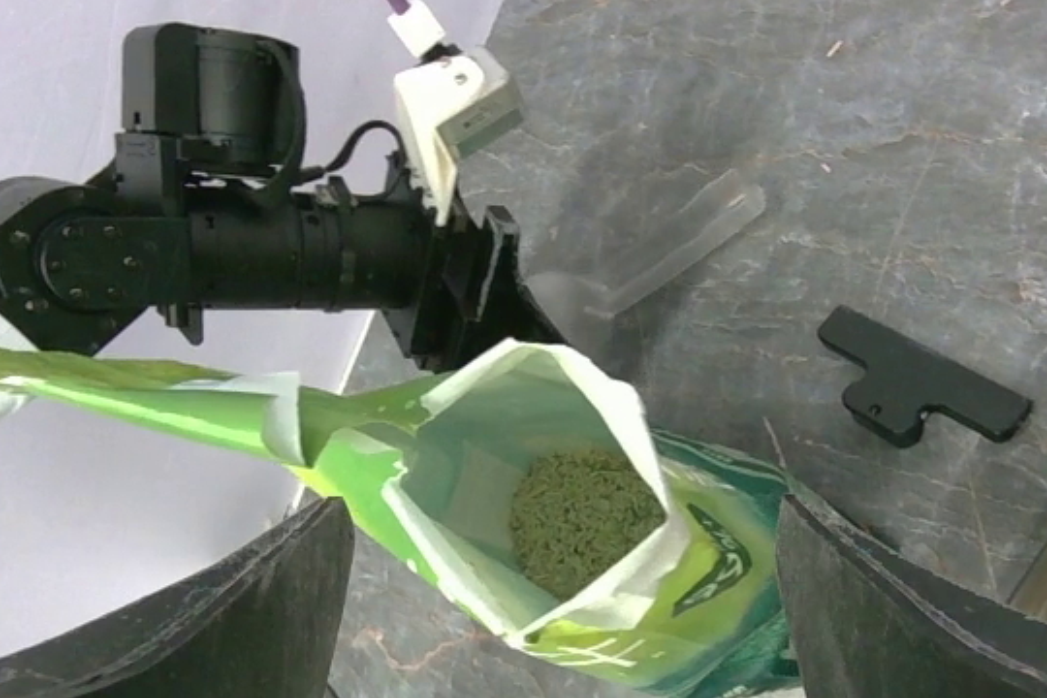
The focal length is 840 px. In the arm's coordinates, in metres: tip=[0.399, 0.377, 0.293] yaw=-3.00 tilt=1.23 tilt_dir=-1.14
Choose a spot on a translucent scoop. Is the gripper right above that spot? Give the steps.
Translucent scoop: at (584, 301)
Where the gripper would land: (967, 582)
Error right in the picture ≈ -0.204 m
Error up in the picture ≈ 0.181 m
Picture right, in the arm's axes = (cos(yaw), sin(yaw)) = (cos(-3.00), sin(-3.00)) = (-0.990, -0.141)
Picture up, in the arm's axes = (-sin(yaw), cos(yaw)) = (0.141, -0.990)
Move = error right · picture right + error up · picture up = -0.204 · (-0.990, -0.141) + 0.181 · (0.141, -0.990) = (0.227, -0.150) m
Goal = tip + move = (0.399, 0.377) + (0.227, -0.150) = (0.626, 0.227) m
Length of the move = √(0.227² + (-0.150)²) = 0.272 m
Lined up (within 0.02 m)? 0.272 ≥ 0.02, so no
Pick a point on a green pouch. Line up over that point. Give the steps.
Green pouch: at (419, 448)
Where the gripper would land: (967, 582)
Error right in the picture ≈ -0.086 m
Error up in the picture ≈ 0.032 m
Picture right, in the arm's axes = (cos(yaw), sin(yaw)) = (cos(-3.00), sin(-3.00)) = (-0.990, -0.141)
Picture up, in the arm's axes = (-sin(yaw), cos(yaw)) = (0.141, -0.990)
Move = error right · picture right + error up · picture up = -0.086 · (-0.990, -0.141) + 0.032 · (0.141, -0.990) = (0.090, -0.020) m
Goal = tip + move = (0.399, 0.377) + (0.090, -0.020) = (0.489, 0.357) m
Length of the move = √(0.090² + (-0.020)²) = 0.092 m
Lined up before moving (within 0.02 m)? 0.092 ≥ 0.02, so no
